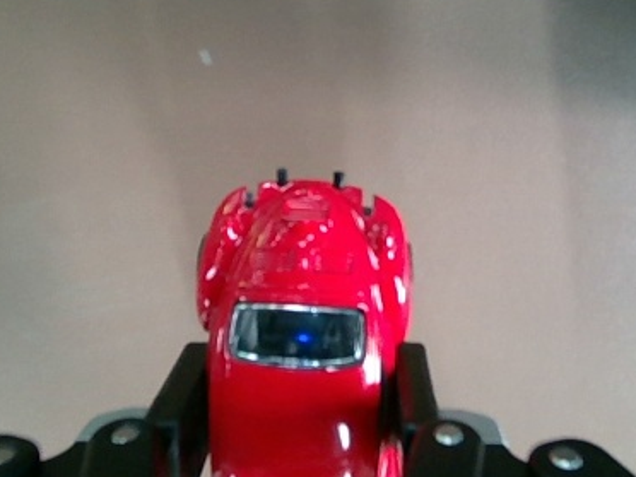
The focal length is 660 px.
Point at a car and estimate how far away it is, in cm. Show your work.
Pixel: (303, 296)
Edges: (209, 359), (395, 359)
Apparent size = 395 − 209 = 186 px
Physical size ≈ 3.8 cm
Depth = focal length × physical size ÷ apparent size = 660 × 3.8 ÷ 186 = 13.5 cm
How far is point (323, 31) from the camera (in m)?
0.205
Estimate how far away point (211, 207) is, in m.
0.231
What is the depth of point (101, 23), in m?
0.216
